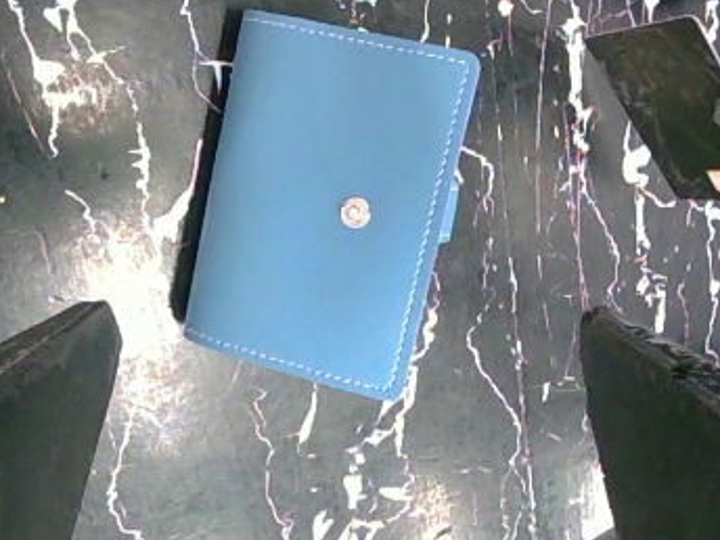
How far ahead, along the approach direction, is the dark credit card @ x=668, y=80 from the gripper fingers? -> Approximately 0.159 metres.
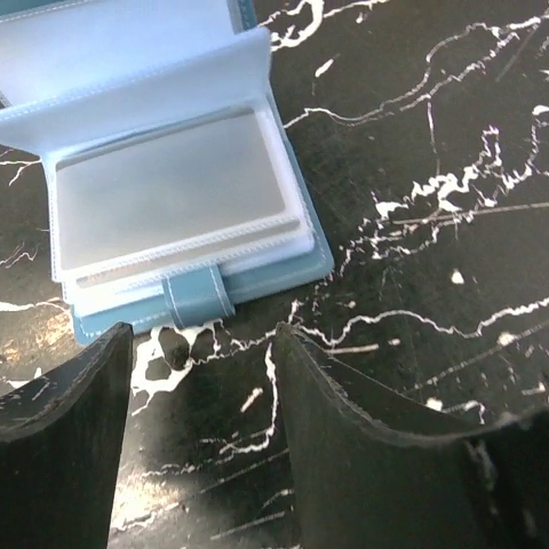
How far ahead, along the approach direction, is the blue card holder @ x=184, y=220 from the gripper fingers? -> Approximately 0.043 metres.
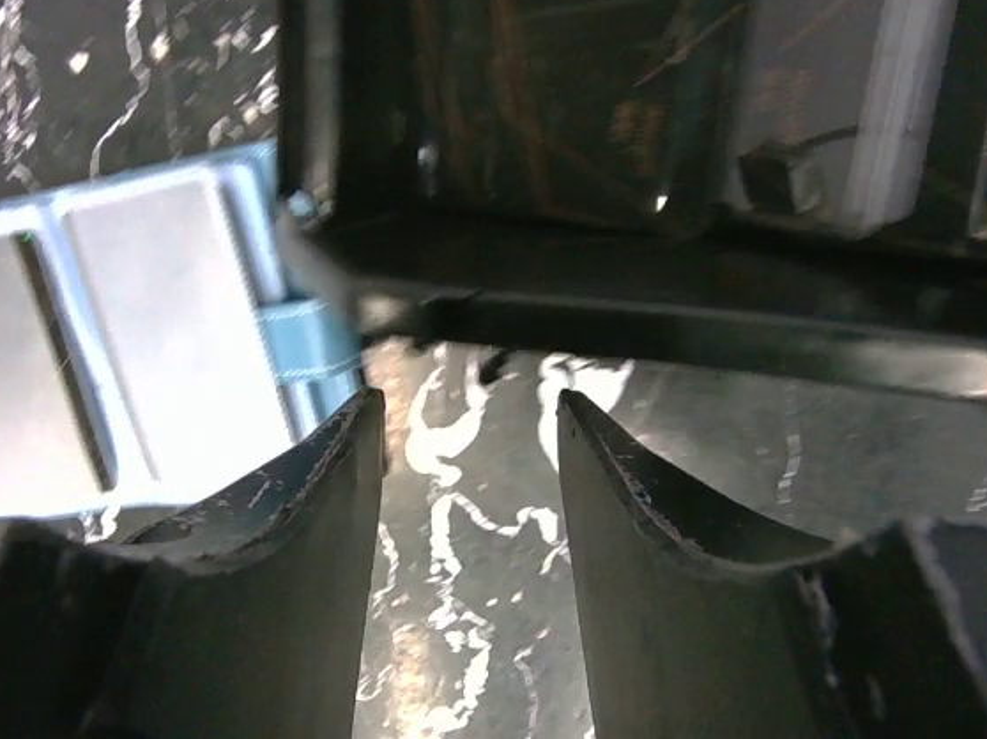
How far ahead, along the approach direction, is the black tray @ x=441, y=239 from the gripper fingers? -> Approximately 0.024 metres.
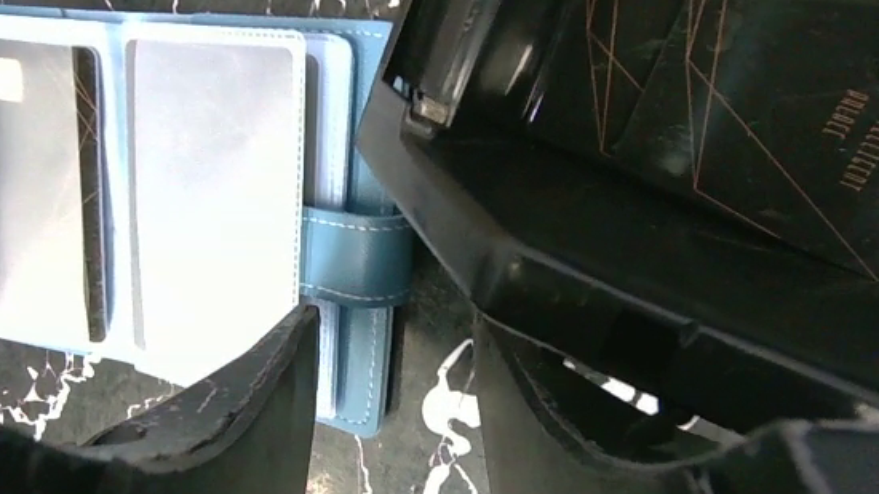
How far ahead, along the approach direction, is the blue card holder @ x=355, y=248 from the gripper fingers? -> Approximately 0.010 metres.
